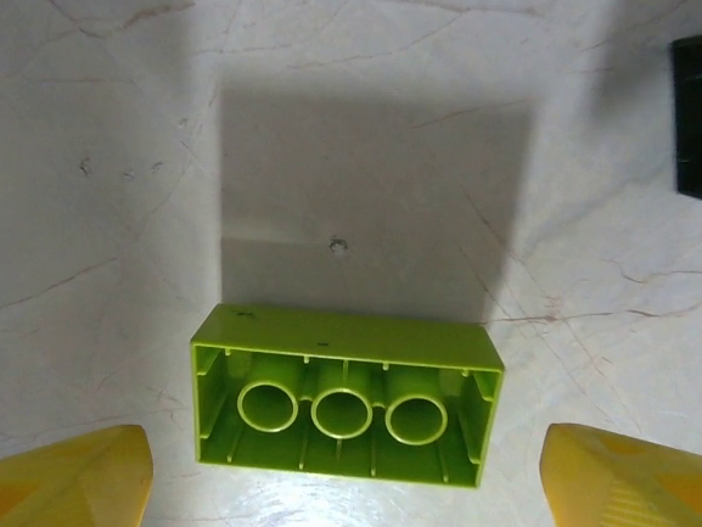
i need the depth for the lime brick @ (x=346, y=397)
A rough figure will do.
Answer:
11 centimeters
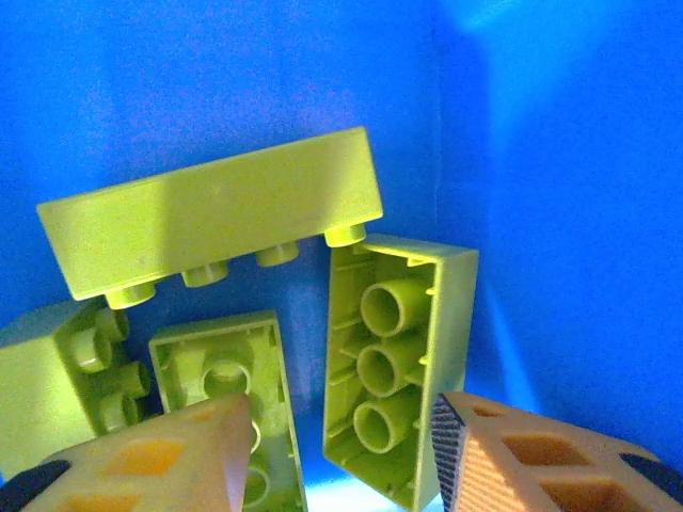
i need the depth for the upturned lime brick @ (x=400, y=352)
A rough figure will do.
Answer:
10 centimeters
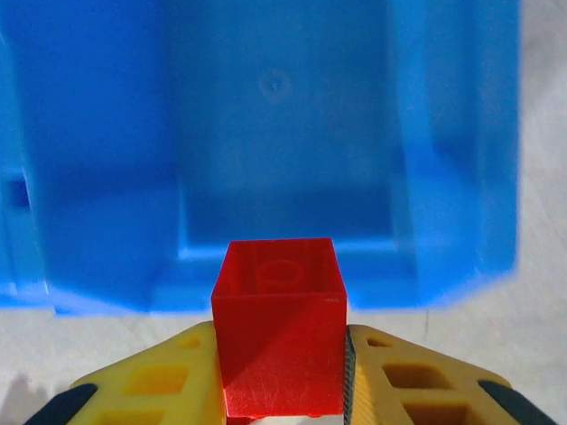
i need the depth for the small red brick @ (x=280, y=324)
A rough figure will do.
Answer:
8 centimeters
